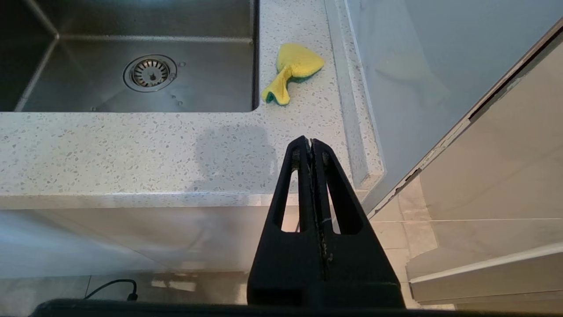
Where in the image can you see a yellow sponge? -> (x=294, y=70)
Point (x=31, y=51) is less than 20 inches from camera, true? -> Nope
